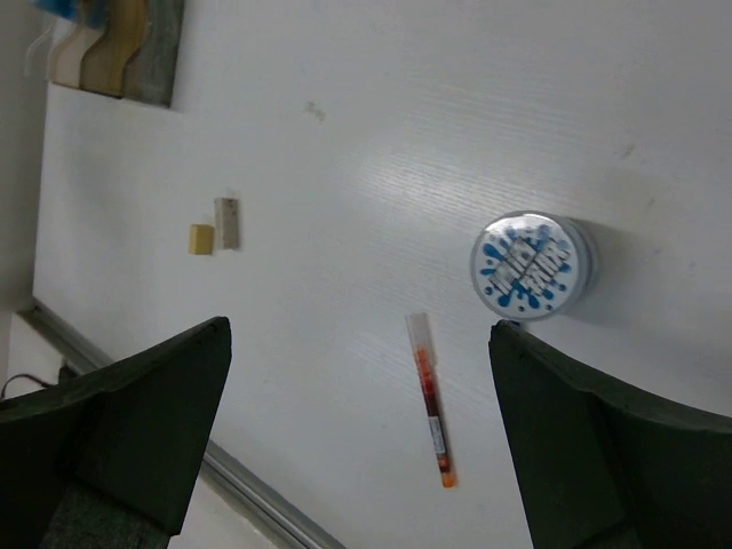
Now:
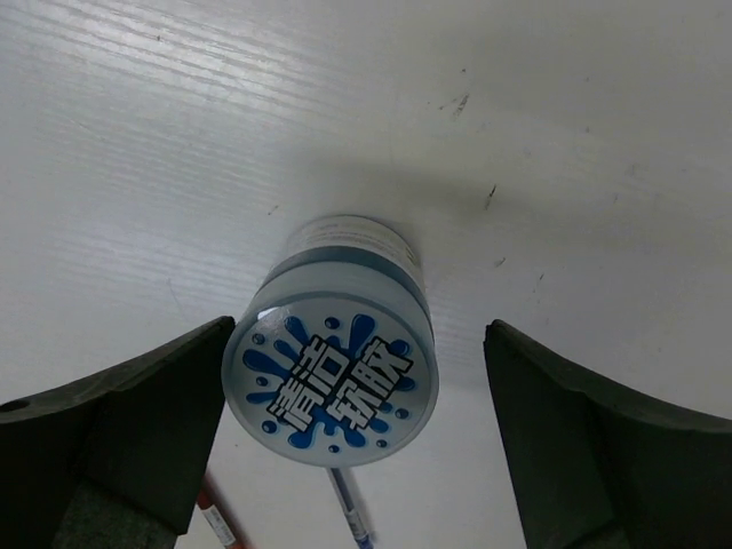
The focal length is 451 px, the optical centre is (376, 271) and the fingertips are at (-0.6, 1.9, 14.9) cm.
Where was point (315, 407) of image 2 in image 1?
[514, 280]
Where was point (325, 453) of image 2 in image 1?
[515, 311]
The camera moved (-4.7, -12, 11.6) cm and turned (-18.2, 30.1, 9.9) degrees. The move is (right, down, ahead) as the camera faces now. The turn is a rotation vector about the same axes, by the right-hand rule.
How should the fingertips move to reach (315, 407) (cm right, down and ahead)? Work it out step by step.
In image 1: (514, 280)
Lens distortion: small
Corrected for the turn = (514, 280) rotated by (18.2, -30.1, -9.9) degrees = (257, 127)
Disparity in y = 127 - 407 = -280 px
Pixels from centre = 127 - 271 = -144 px
Depth = (focal length · move down - pixels from centre · move ahead) / disparity = (451 · (-12) - (-144) · 11.6) / (-280) = (-5412 - (-1670.4)) / (-280) = -3741.6 / (-280) = 13.4 cm
Right of the camera = (x - centre x) · depth / focal length = (315 - 376) · 13.4 / 451 = -1.8 cm
Down from the camera = (y - centre y) · depth / focal length = (407 - 271) · 13.4 / 451 = 4.0 cm
From the fingertips = (right, down, depth) - fingertips = (-1.8, 4.0, 13.4) - (-0.6, 1.9, 14.9) = (-1.2, 2.1, -1.5) cm
Between the fingers? maybe
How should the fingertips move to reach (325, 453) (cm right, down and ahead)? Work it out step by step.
In image 1: (515, 311)
Lens distortion: small
Corrected for the turn = (515, 311) rotated by (18.2, -30.1, -9.9) degrees = (264, 160)
Disparity in y = 160 - 453 = -293 px
Pixels from centre = 160 - 271 = -111 px
Depth = (focal length · move down - pixels from centre · move ahead) / disparity = (451 · (-12) - (-111) · 11.6) / (-293) = (-5412 - (-1287.6)) / (-293) = -4124.4 / (-293) = 14.1 cm
Right of the camera = (x - centre x) · depth / focal length = (325 - 376) · 14.1 / 451 = -1.6 cm
Down from the camera = (y - centre y) · depth / focal length = (453 - 271) · 14.1 / 451 = 5.7 cm
From the fingertips = (right, down, depth) - fingertips = (-1.6, 5.7, 14.1) - (-0.6, 1.9, 14.9) = (-1.0, 3.8, -0.8) cm
Between the fingers? no
